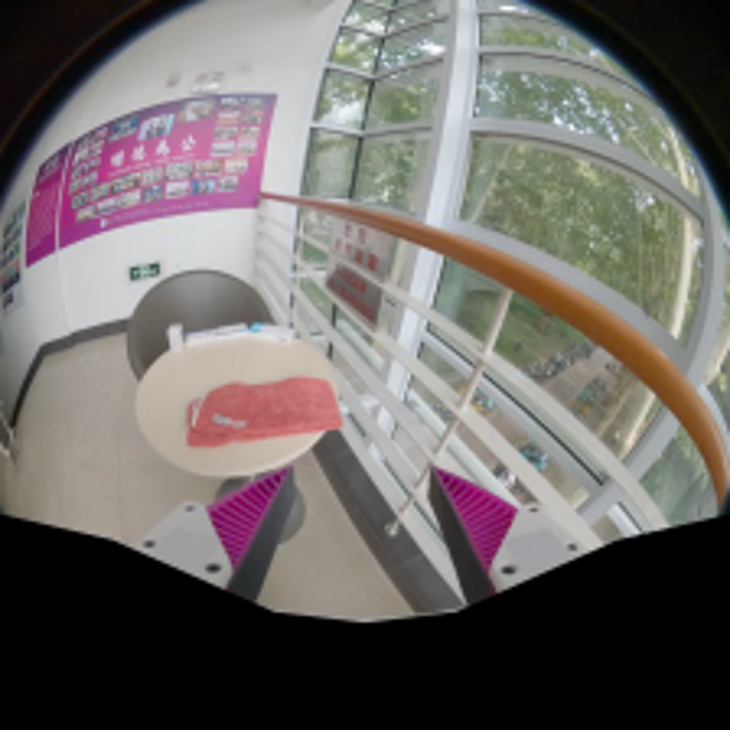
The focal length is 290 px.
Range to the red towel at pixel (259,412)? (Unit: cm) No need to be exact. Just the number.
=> 62
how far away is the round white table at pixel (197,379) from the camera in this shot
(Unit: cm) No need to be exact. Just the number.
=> 70
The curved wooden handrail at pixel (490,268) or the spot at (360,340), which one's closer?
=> curved wooden handrail at pixel (490,268)
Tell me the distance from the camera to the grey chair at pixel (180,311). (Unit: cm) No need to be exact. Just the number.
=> 126
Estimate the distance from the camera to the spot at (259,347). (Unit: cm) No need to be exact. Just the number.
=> 88
